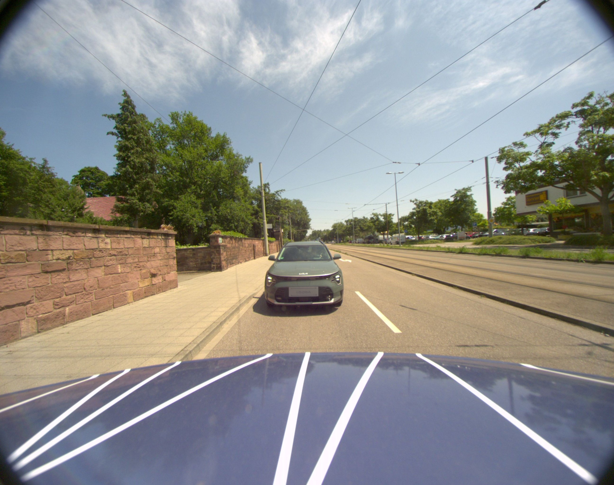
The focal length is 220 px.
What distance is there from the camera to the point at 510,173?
20.0 m

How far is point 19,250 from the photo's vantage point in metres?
3.49

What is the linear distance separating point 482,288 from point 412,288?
1.92 metres

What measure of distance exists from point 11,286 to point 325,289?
16.7 ft

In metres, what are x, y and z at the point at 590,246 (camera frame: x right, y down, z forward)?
(20.90, 0.09, 15.95)

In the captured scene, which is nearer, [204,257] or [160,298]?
[160,298]

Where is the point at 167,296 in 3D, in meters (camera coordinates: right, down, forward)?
(-4.50, 1.65, 6.90)

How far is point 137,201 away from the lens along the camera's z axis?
13.3 metres

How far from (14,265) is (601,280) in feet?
45.1

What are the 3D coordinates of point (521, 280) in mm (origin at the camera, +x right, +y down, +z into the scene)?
(7125, 1183, 7221)

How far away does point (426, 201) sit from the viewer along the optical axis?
42.0 m

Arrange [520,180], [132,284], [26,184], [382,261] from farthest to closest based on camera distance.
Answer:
[26,184] → [520,180] → [382,261] → [132,284]

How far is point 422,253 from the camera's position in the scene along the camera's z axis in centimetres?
1893

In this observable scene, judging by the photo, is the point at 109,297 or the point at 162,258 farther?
the point at 162,258

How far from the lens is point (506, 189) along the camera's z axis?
748 inches

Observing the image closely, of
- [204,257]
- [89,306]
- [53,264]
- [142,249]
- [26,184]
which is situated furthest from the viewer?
[26,184]

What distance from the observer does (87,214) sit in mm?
19944

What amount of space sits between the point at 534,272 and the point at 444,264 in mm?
3732

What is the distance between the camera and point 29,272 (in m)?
3.60

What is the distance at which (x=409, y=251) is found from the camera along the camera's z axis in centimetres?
2237

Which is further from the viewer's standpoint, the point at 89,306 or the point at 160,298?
the point at 160,298

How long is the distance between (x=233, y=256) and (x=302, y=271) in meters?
10.6

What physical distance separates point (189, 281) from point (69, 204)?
18.8 metres
